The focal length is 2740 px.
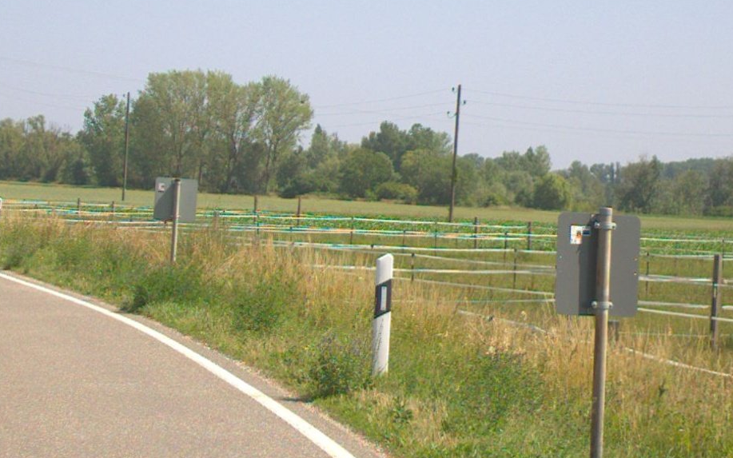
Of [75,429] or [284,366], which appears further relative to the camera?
[284,366]

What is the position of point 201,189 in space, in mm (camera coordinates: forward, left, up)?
(31933, 1932, 460)

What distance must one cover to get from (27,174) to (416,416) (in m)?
32.3

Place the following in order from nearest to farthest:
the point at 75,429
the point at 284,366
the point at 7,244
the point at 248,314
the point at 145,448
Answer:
the point at 145,448, the point at 75,429, the point at 284,366, the point at 248,314, the point at 7,244

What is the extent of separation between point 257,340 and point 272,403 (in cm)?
613

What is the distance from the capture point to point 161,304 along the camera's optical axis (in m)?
29.3

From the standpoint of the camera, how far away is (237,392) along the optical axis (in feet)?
61.8

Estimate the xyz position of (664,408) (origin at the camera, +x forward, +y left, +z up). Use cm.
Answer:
(1803, -195, -117)

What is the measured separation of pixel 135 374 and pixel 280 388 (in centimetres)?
170

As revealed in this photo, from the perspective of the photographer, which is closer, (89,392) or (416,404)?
(416,404)

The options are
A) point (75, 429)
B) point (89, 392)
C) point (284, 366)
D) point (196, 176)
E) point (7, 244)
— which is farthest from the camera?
point (7, 244)

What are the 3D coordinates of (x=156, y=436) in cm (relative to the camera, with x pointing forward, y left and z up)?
(1576, 121, -118)

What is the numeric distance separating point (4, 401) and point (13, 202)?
36.8 metres

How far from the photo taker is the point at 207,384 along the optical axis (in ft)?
64.1

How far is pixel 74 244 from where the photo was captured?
42463 mm

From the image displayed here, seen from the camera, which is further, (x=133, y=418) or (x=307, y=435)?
(x=133, y=418)

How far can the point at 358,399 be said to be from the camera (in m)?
18.0

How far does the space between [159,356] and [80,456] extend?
7699 mm

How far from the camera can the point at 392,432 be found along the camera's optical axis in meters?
15.9

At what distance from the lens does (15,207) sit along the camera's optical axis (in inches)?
1872

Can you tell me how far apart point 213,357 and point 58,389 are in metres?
3.56

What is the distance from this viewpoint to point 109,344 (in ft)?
77.4

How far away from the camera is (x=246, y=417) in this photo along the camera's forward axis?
17.0 m
